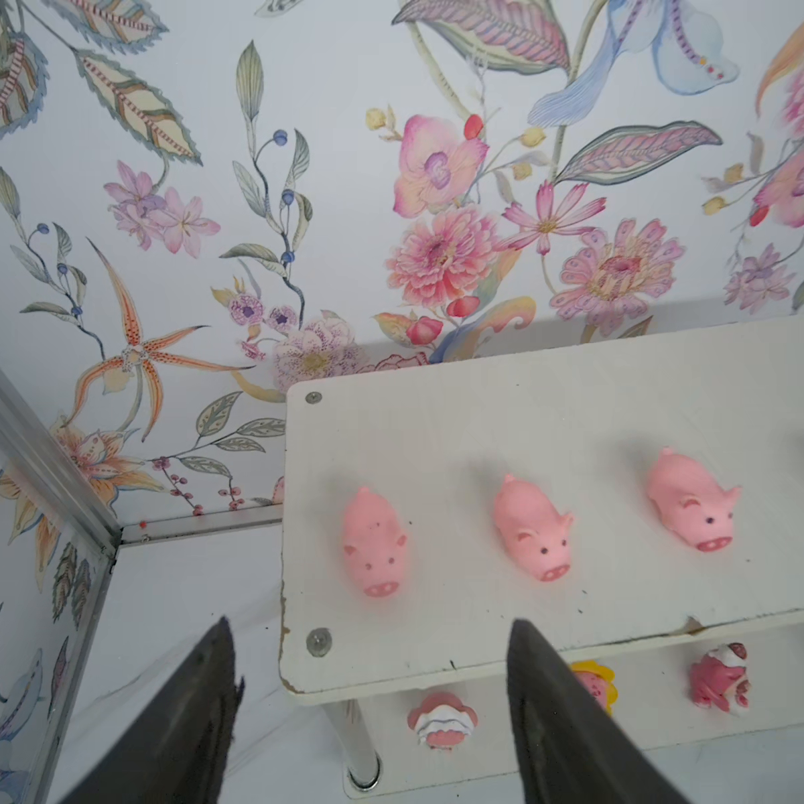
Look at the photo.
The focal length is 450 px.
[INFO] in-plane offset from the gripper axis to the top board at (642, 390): 7.4 in right, 2.1 in down
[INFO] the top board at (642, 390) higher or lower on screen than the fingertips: higher
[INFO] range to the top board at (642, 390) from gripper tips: 11.5 in
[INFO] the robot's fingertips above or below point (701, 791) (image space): above
